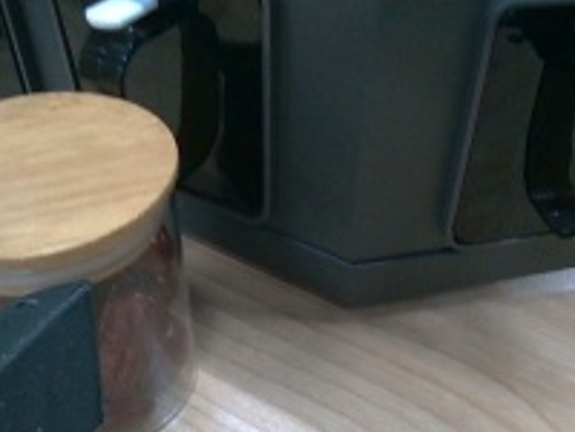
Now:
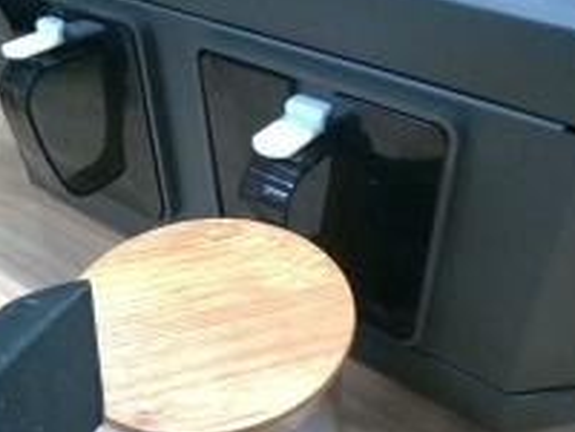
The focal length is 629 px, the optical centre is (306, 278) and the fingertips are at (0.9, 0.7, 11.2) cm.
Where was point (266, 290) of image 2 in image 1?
[95, 147]
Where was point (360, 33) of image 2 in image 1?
out of view
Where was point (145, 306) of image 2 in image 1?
out of view
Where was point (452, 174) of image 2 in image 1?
[270, 38]
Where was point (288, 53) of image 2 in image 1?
out of view
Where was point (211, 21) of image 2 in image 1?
out of view
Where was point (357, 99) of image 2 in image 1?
out of view
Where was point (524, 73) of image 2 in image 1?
out of view
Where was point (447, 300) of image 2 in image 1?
[285, 172]
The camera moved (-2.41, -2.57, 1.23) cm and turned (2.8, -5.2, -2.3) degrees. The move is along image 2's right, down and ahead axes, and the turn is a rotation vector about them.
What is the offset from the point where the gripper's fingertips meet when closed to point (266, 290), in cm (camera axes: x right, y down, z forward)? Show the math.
In image 1: (95, 147)
Lens distortion: small
Corrected for the turn = (95, 147) rotated by (-2.8, 5.2, 2.3) degrees = (163, 175)
Parallax in y = 175 - 290 = -115 px
Pixels from centre = 175 - 278 = -103 px
Depth = (focal length * move down - pixels from centre * move ahead) / parallax = (629 * (-2.57) - (-103) * 1.23) / (-115) = (-1616.53 - (-126.69)) / (-115) = -1489.84 / (-115) = 13.0 cm
Right of the camera = (x - centre x) * depth / focal length = (266 - 306) * 13.0 / 629 = -0.8 cm
Down from the camera = (y - centre y) * depth / focal length = (290 - 278) * 13.0 / 629 = 0.2 cm
Offset = (right, down, depth) - fingertips = (-0.8, 0.2, 13.0) - (0.9, 0.7, 11.2) = (-1.7, -0.5, 1.8) cm
Would closing now pinch that exact spot? no
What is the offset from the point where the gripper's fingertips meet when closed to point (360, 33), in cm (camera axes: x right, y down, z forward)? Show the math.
In image 1: out of view, so can't triangulate
Estimated depth: about 13.4 cm
Right of the camera = (x - centre x) * depth / focal length = (360 - 306) * 13.4 / 629 = 1.2 cm
Down from the camera = (y - centre y) * depth / focal length = (33 - 278) * 13.4 / 629 = -5.2 cm
Offset = (right, down, depth) - fingertips = (1.2, -5.2, 13.4) - (0.9, 0.7, 11.2) = (0.3, -5.9, 2.2) cm
Would closing now pinch that exact spot? no
